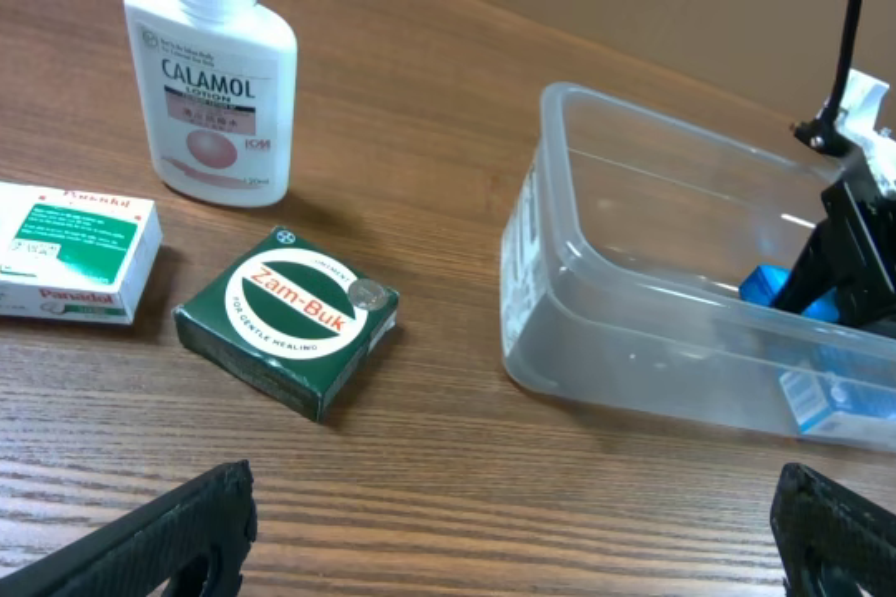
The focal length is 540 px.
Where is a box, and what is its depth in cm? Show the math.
Position in the image: (72, 239)
Endpoints: (65, 319), (75, 190)
Size in pixels = √((75 - 65)² + (319 - 190)²) = 129 px
True size ≈ 5.2 cm
Distance = focal length · true size / size in pixels = 540 · 5.2 / 129 = 21.8 cm
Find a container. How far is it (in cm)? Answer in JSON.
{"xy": [661, 206], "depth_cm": 33.0}
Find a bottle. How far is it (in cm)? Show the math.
Position in the image: (214, 47)
Endpoints: (141, 103), (292, 103)
Size in pixels = 292 - 141 = 151 px
True size ≈ 6.2 cm
Distance = focal length · true size / size in pixels = 540 · 6.2 / 151 = 22.2 cm
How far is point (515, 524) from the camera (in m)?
0.225
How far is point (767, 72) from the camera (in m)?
0.622
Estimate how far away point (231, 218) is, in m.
0.269
